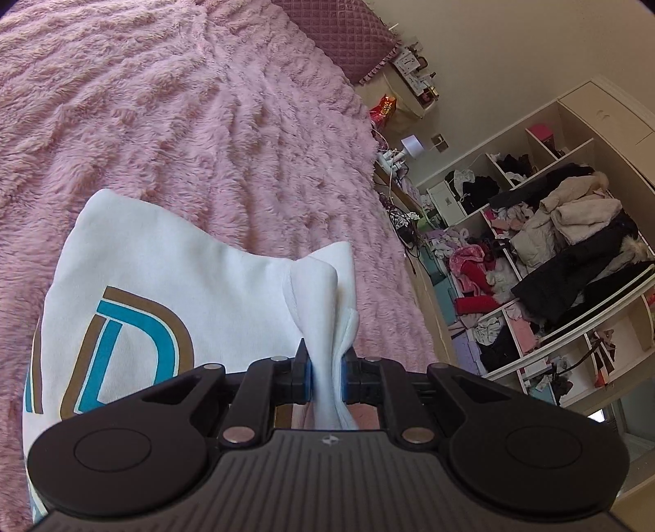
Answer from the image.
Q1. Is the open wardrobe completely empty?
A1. No, it has clothes piled on its shelves.

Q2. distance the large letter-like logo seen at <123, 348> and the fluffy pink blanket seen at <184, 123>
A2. roughly 0.35 m

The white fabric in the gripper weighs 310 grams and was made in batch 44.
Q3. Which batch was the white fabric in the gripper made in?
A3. Batch 44

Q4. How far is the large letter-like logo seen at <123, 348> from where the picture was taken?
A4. Roughly 0.13 m.

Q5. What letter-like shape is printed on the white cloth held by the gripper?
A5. A capital D shape

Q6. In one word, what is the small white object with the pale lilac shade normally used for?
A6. Lighting

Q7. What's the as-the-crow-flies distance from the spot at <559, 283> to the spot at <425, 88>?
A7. I'd say 1.46 m.

